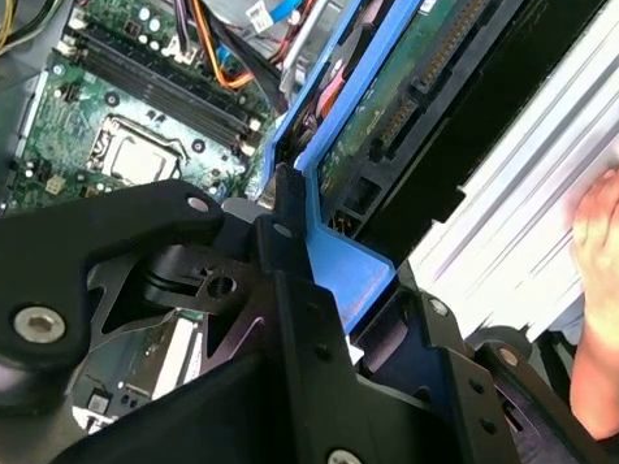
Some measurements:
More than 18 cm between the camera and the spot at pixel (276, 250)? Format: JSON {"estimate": false}
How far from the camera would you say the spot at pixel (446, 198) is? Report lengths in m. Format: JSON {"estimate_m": 0.133}
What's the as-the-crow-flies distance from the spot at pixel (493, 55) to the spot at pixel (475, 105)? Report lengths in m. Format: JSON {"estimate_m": 0.011}
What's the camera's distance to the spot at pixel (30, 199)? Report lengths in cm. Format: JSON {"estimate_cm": 44.0}
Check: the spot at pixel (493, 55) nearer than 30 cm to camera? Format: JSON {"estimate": true}
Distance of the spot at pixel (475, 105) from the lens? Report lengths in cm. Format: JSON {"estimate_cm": 12.2}
